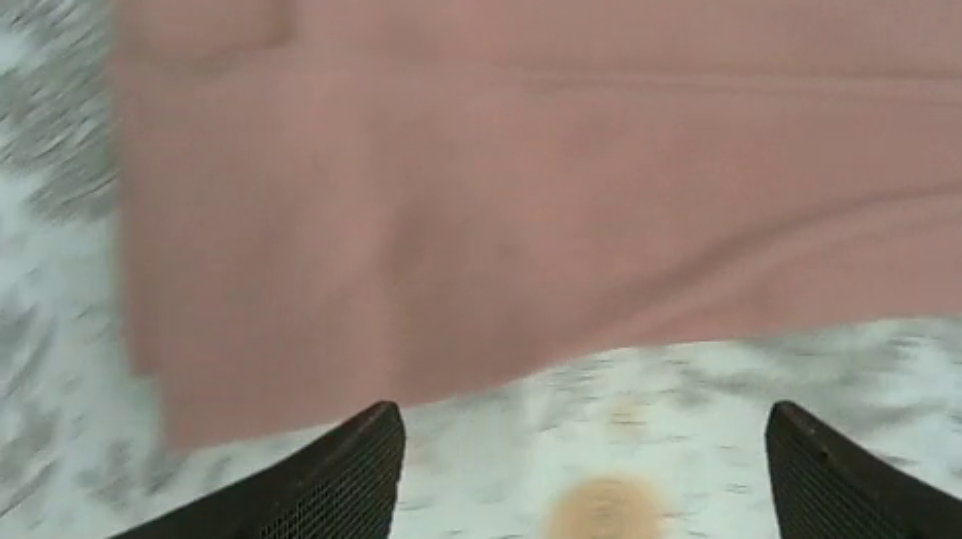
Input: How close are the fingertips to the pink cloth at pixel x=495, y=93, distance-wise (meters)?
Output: roughly 0.146 meters
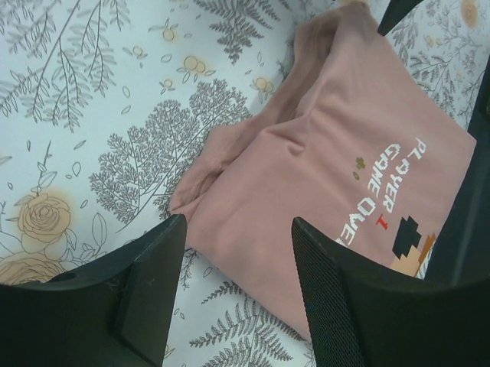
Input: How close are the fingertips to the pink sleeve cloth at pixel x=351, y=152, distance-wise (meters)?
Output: roughly 0.130 meters
